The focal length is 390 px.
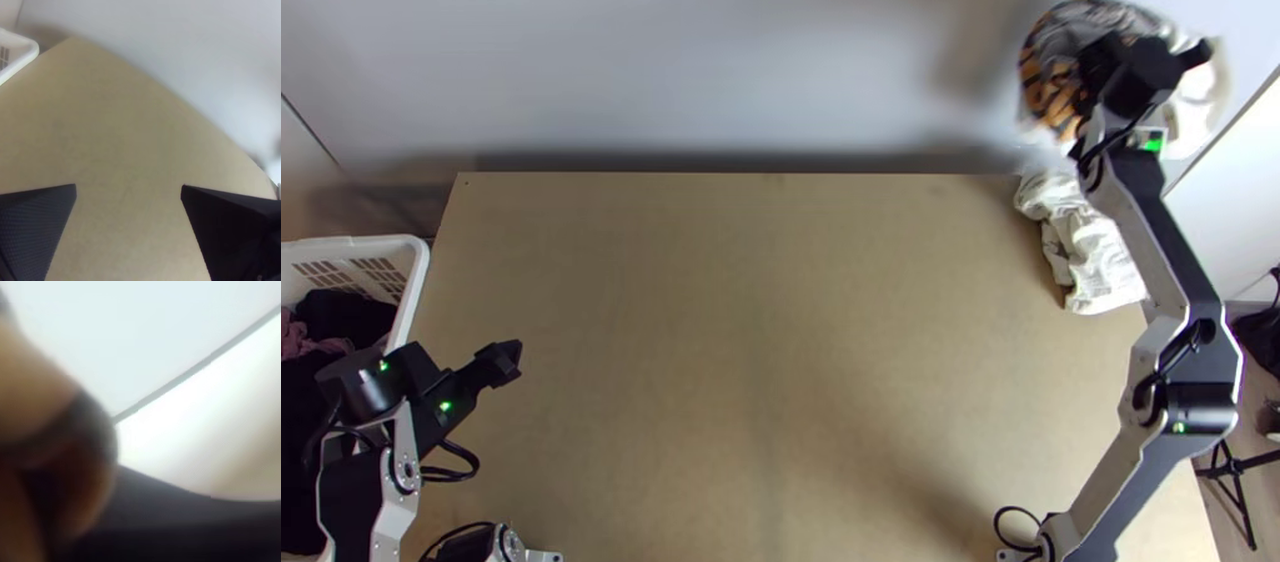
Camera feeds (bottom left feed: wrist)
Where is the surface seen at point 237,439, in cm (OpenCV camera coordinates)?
(26.6, 5.4, 104.5)

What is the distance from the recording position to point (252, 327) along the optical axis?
0.61 m

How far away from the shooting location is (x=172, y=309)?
1.499 feet

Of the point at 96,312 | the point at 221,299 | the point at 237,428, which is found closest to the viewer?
the point at 96,312

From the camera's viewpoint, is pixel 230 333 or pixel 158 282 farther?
pixel 230 333

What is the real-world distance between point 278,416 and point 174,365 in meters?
0.70

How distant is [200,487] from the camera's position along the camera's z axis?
1.25 m

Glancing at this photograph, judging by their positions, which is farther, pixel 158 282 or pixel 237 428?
pixel 237 428

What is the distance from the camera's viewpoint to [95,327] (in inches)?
15.95

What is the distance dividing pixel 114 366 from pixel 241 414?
51.7 cm

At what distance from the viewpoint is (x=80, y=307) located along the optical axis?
369 millimetres

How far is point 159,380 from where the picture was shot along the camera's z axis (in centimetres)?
56.8

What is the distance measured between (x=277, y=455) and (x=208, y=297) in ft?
3.65

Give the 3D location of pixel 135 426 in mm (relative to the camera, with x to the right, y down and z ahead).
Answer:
(-8, 8, 642)

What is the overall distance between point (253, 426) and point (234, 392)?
0.30 metres

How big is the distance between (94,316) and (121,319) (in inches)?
1.54

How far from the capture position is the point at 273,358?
2.535ft

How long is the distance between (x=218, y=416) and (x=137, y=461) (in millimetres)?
198

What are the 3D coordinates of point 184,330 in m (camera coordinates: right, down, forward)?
(0.060, -0.117, 0.504)

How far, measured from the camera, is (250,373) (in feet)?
2.48

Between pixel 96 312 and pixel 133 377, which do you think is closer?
pixel 96 312

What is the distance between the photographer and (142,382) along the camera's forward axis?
0.55m

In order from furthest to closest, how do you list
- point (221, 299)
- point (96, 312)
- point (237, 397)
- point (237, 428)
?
1. point (237, 428)
2. point (237, 397)
3. point (221, 299)
4. point (96, 312)
